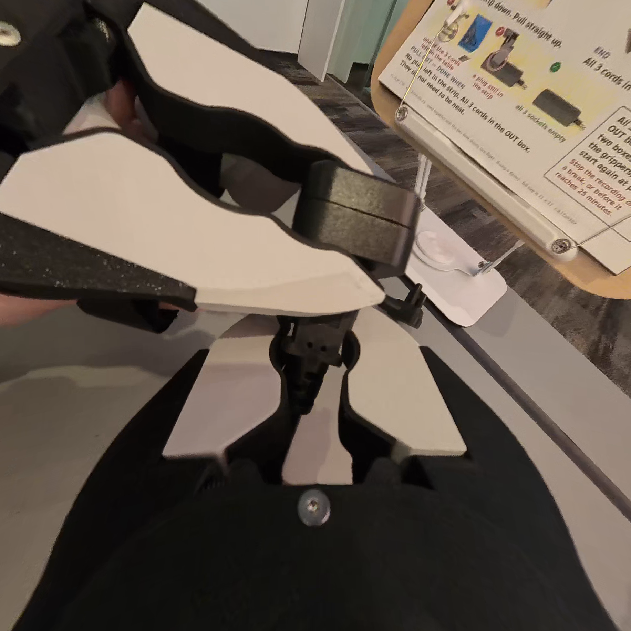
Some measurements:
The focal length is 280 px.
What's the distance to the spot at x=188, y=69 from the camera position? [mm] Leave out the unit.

77

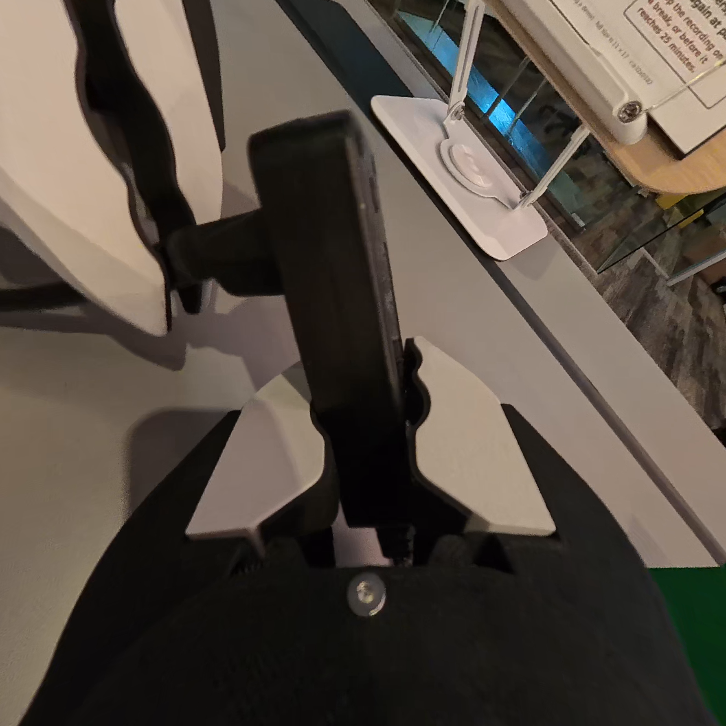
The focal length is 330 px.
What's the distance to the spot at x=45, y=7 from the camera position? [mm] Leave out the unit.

71

